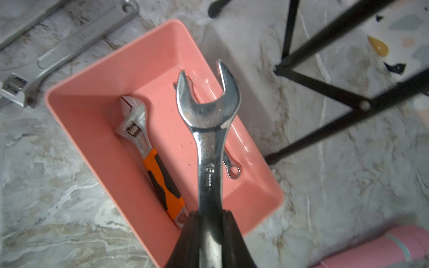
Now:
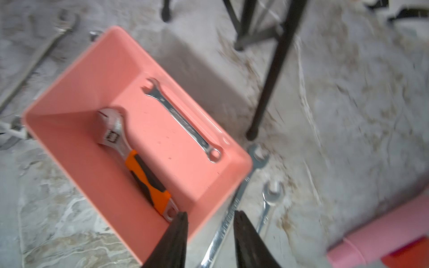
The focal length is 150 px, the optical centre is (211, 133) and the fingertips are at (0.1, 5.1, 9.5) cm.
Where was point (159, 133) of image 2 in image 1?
[183, 137]
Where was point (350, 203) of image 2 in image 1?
[332, 234]
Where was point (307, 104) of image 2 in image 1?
[321, 143]
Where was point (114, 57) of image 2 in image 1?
[159, 48]
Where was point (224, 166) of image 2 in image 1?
[239, 183]
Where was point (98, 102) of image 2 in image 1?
[123, 89]
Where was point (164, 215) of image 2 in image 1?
[175, 220]
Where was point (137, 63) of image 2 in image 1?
[177, 57]
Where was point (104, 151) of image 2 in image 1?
[120, 142]
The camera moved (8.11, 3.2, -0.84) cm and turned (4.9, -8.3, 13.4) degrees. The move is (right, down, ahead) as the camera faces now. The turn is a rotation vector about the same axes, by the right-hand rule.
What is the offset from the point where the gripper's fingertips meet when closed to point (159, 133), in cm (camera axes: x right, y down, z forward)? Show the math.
Match in image 1: (183, 137)
Lens distortion: small
Corrected for the turn = (183, 137) rotated by (-4.9, 8.3, -13.4) degrees = (208, 153)
Disparity in x = 208 - 159 = 49 px
Pixels from centre = 208 - 211 = -3 px
Depth = (focal length * move right - pixels from centre * move ahead) / disparity = (150 * 8.11 - (-3) * (-0.84)) / 49 = (1216.5 - 2.52) / 49 = 1213.98 / 49 = 24.8 cm
Right of the camera = (x - centre x) * depth / focal length = (159 - 211) * 24.8 / 150 = -8.6 cm
Down from the camera = (y - centre y) * depth / focal length = (133 - 133) * 24.8 / 150 = 0.0 cm
Offset = (right, down, depth) - fingertips = (-8.6, 0.0, 24.8) - (0.1, 5.1, 9.5) = (-8.7, -5.1, 15.3) cm
Between the fingers? no
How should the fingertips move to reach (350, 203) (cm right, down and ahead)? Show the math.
Match in image 1: (332, 234)
Lens distortion: small
Corrected for the turn = (332, 234) rotated by (-4.9, 8.3, -13.4) degrees = (411, 231)
Disparity in x = 411 - 350 = 61 px
Pixels from centre = 411 - 211 = 200 px
Depth = (focal length * move right - pixels from centre * move ahead) / disparity = (150 * 8.11 - 200 * (-0.84)) / 61 = (1216.5 - (-168)) / 61 = 1384.5 / 61 = 22.7 cm
Right of the camera ≈ 21.0 cm
Down from the camera ≈ 10.0 cm
Offset = (right, down, depth) - fingertips = (21.0, 10.0, 22.7) - (0.1, 5.1, 9.5) = (20.9, 4.9, 13.2) cm
Between the fingers? no
